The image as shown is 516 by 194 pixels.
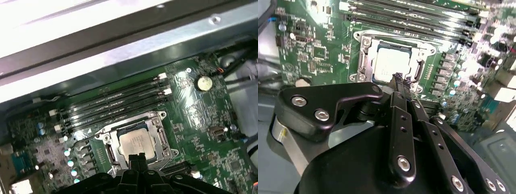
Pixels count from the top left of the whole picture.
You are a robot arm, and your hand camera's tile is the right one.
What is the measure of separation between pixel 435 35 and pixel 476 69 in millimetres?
76

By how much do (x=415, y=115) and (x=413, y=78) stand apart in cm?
11.1

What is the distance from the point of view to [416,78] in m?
0.216

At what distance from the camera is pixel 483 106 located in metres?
0.240

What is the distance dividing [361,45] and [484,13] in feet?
0.449

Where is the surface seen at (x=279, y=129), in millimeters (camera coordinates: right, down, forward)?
(-49, 15, 72)

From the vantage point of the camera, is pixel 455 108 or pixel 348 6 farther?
pixel 455 108

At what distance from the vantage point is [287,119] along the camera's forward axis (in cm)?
6.8

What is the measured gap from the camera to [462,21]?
0.594ft

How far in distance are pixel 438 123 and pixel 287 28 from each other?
0.196m

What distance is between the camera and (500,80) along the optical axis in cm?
20.6

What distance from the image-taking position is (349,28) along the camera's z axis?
0.613ft

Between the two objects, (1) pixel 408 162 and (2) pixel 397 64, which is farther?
(2) pixel 397 64

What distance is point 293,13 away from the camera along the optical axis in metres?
0.179

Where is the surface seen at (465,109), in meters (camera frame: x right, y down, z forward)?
(0.122, 0.021, 0.244)

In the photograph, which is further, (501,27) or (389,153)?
(501,27)

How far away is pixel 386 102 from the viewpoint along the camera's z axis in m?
0.115

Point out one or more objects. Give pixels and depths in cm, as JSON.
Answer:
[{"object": "chip", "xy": [388, 62], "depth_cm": 19.9}]
